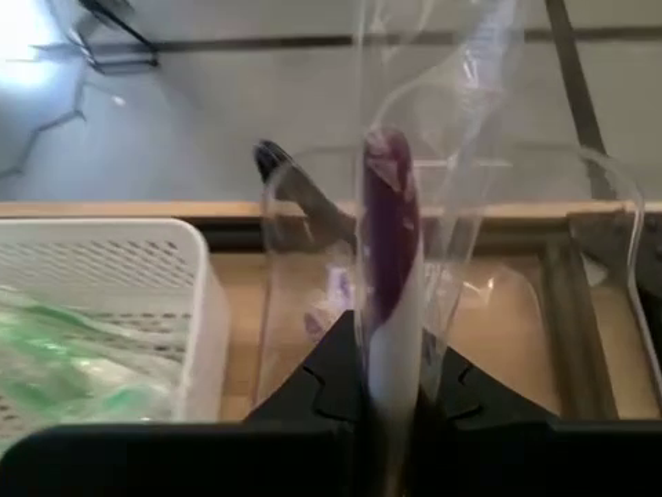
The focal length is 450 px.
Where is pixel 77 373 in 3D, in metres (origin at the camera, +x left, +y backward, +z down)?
(0.137, -0.241, 0.068)

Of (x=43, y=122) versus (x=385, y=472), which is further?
(x=43, y=122)

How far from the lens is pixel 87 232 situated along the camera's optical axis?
0.251m

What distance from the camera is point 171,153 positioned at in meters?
1.495

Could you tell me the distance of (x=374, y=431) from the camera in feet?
0.239

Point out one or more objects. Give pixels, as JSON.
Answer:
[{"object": "clear wrapper", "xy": [389, 262]}]

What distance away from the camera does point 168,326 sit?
0.296 meters

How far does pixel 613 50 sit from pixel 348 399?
2000 mm

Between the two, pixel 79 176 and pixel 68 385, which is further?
pixel 79 176

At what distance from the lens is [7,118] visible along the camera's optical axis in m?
1.667

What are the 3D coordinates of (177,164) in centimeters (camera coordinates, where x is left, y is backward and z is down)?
(50.5, -147.0, -27.5)

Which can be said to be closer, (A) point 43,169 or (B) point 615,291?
(B) point 615,291

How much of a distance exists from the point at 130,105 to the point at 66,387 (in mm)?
1618

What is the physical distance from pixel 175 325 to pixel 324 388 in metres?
0.253

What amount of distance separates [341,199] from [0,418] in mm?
252

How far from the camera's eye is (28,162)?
5.084 ft

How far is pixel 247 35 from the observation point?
175.5 centimetres

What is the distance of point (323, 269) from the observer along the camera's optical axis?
287 mm
